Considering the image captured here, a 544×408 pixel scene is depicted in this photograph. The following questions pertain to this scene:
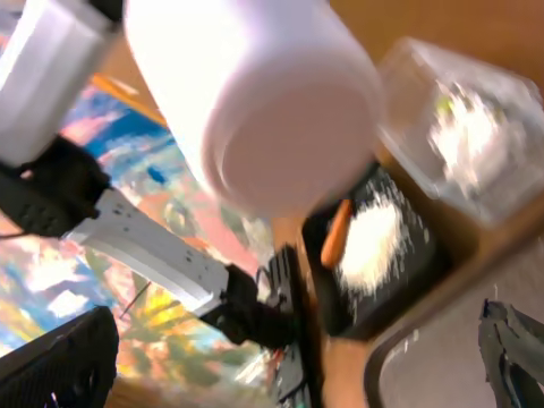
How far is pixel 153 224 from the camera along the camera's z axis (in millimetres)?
464

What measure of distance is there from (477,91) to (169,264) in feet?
1.479

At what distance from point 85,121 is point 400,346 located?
0.911m

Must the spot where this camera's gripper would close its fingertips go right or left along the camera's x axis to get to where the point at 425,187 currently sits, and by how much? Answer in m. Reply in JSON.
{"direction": "right", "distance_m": 0.154}

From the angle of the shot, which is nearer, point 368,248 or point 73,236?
point 73,236

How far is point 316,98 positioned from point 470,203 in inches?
13.21

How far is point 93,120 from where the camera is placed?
96.2cm

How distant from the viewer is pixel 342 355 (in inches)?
18.99

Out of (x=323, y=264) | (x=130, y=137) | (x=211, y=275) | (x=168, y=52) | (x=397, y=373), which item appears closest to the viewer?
(x=168, y=52)

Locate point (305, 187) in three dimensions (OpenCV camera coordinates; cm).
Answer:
(1.0, -0.5, 11.3)

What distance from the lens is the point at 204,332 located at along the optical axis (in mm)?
1428

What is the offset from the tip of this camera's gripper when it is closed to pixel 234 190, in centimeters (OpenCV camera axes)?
(-1.6, -3.8, 1.3)

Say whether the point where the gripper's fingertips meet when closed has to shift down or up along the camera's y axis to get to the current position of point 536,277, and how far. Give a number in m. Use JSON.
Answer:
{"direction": "down", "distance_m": 0.033}

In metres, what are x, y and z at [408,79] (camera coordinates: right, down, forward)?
(0.225, -0.204, 0.590)

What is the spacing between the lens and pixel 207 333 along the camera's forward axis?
143.4cm

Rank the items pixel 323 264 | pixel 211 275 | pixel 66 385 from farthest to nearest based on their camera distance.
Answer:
pixel 323 264 → pixel 211 275 → pixel 66 385

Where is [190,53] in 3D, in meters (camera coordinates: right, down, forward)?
(-0.022, -0.041, 0.102)

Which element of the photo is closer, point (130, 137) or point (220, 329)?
point (220, 329)

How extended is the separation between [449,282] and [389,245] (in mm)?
120

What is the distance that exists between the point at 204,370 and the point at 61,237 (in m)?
1.312

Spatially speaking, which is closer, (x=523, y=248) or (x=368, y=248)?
(x=523, y=248)

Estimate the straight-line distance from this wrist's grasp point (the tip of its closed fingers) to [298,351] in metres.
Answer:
0.468

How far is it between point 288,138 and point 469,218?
1.300 feet

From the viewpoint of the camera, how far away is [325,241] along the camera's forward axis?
606mm

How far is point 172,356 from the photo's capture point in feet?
4.843

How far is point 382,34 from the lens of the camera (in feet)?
2.863

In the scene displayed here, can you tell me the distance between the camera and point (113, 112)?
95.8 cm
